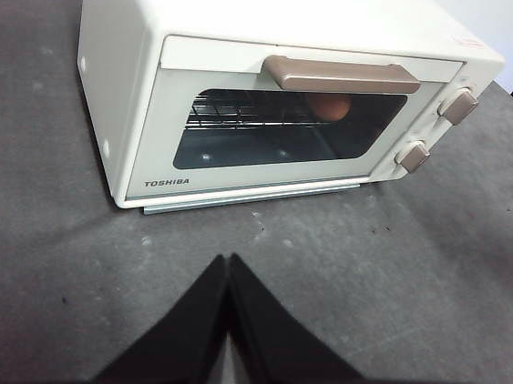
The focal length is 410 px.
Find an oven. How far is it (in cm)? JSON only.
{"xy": [286, 84], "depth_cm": 27.5}
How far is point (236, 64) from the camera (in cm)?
27.8
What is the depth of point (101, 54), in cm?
35.7
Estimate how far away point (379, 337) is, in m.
0.387
